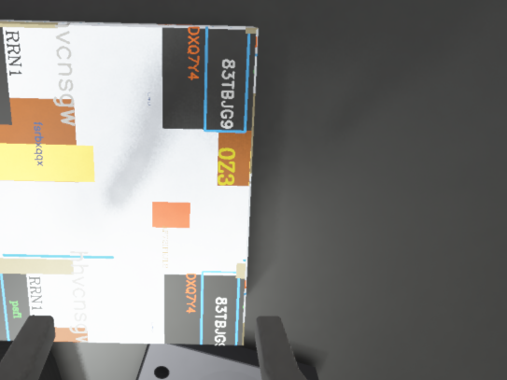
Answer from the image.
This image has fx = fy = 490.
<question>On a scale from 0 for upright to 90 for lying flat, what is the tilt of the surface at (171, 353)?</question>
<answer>90 degrees</answer>
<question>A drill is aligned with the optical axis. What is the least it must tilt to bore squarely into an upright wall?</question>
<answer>70 degrees</answer>
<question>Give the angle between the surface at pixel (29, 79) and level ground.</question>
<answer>0 degrees</answer>
